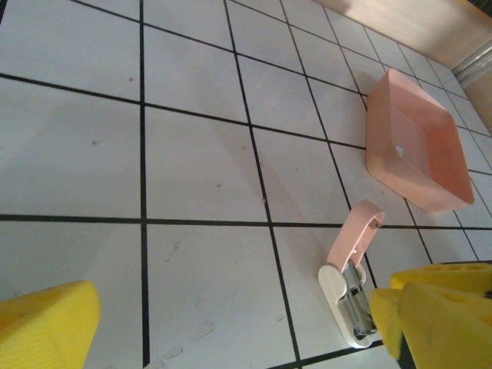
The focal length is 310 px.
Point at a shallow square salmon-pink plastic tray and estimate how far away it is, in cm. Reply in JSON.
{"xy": [413, 153], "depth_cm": 41.7}
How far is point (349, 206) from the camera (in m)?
0.304
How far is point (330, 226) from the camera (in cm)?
27.8
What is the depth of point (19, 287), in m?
0.153
